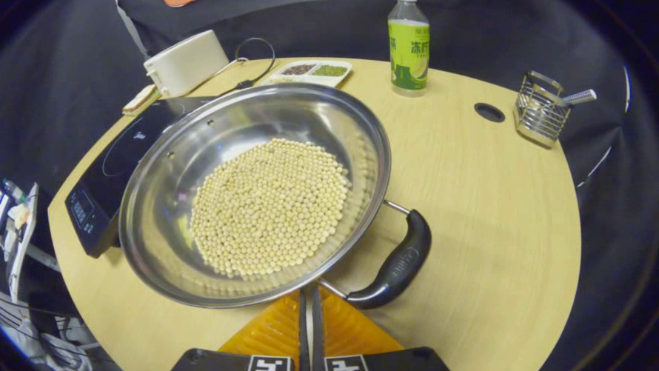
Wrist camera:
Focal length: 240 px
the spot at pixel (458, 238) to the spot at pixel (130, 223) dist (m): 0.324
the spot at pixel (458, 238) or the spot at pixel (435, 321) farther away: spot at pixel (458, 238)
measured depth of the spot at pixel (181, 232) (m): 0.204
the spot at pixel (302, 359) camera depth (m): 0.067
depth reading for the spot at pixel (130, 223) (m): 0.166
